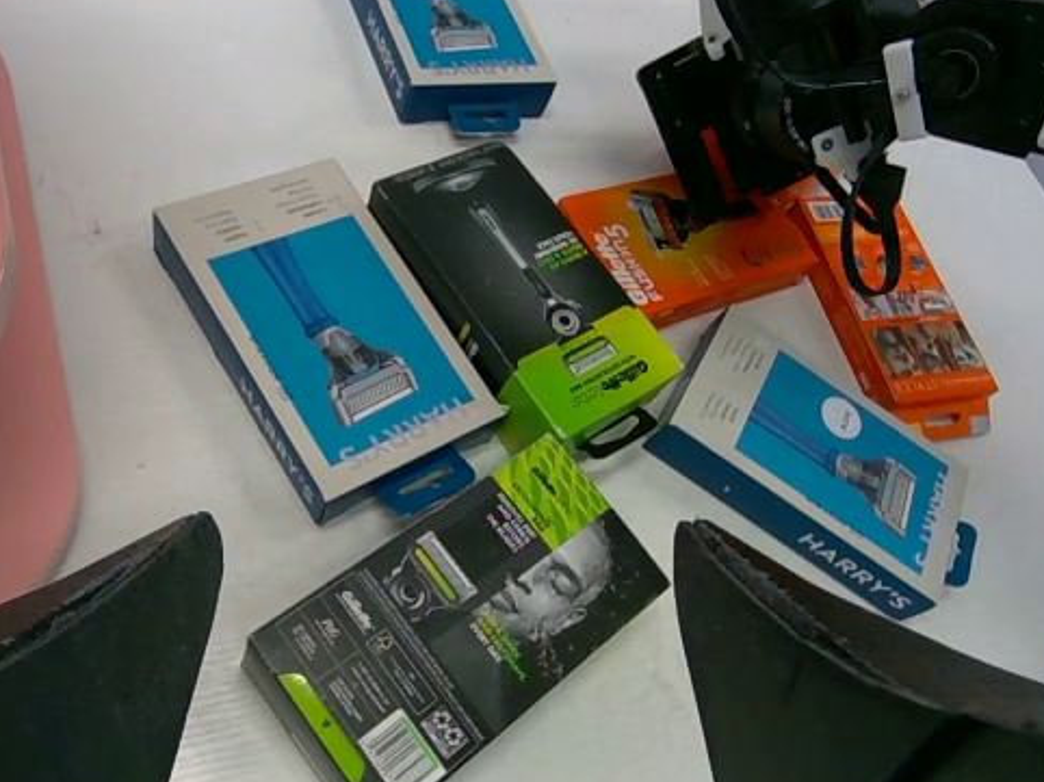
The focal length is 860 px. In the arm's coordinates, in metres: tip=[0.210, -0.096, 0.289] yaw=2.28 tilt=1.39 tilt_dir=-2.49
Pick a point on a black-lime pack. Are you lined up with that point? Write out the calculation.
Black-lime pack: pixel (423, 650)
Spot straight below the gripper: (297, 735)
Error right in the picture ≈ 0.048 m
Error up in the picture ≈ 0.036 m
Picture right, in the arm's axes = (cos(yaw), sin(yaw)) = (cos(2.28), sin(2.28)) = (-0.651, 0.759)
Picture up, in the arm's axes = (-sin(yaw), cos(yaw)) = (-0.759, -0.651)
Move = error right × picture right + error up × picture up = 0.048 × (-0.651, 0.759) + 0.036 × (-0.759, -0.651) = (-0.059, 0.013) m
Target = tip + move = (0.210, -0.096) + (-0.059, 0.013) = (0.151, -0.083) m
Length of the move = √((-0.059)² + 0.013²) = 0.060 m
Lined up (within 0.02 m)? 0.060 ≥ 0.02, so no
